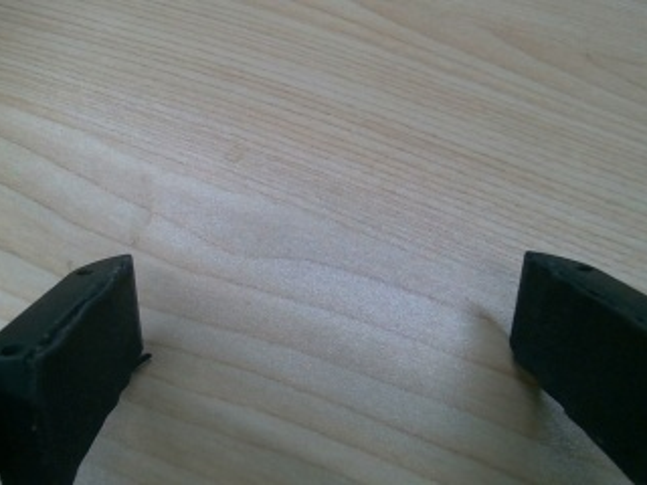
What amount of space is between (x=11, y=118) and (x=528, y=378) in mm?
157

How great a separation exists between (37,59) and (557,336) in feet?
0.55

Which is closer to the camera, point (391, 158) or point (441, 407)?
point (441, 407)

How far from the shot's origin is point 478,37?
156 millimetres

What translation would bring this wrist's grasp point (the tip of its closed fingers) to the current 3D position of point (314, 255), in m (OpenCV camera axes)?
(-0.002, -0.003, -0.002)

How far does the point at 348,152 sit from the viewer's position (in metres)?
0.13

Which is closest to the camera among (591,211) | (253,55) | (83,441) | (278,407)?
(83,441)

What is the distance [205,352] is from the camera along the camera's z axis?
0.10m

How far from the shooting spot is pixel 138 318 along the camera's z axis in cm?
8.6

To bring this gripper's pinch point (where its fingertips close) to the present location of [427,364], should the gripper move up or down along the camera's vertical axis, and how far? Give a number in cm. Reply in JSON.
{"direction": "down", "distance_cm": 2.1}

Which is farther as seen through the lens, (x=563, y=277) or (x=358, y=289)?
(x=358, y=289)

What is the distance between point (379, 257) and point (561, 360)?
46mm

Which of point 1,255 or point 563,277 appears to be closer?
point 563,277

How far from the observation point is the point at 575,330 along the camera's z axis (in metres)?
0.07

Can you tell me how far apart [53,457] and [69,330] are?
0.02 metres

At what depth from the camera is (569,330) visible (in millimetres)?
76

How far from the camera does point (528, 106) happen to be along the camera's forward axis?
0.14 m

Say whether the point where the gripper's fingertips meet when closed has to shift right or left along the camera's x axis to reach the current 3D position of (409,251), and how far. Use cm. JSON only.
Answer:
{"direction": "right", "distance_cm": 2.2}

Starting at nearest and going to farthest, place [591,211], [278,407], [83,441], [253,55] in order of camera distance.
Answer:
[83,441] < [278,407] < [591,211] < [253,55]

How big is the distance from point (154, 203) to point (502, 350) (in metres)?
0.09

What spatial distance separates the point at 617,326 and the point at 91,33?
0.553ft

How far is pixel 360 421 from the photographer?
93mm

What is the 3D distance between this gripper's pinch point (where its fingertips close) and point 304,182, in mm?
25

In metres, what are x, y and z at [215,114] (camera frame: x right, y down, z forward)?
(-0.033, -0.039, 0.131)

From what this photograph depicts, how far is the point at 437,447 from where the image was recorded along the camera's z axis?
9.2cm

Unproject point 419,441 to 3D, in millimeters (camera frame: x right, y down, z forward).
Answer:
(19, 41, 92)

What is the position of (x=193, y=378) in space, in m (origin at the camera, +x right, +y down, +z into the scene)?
(-0.029, 0.030, 0.094)
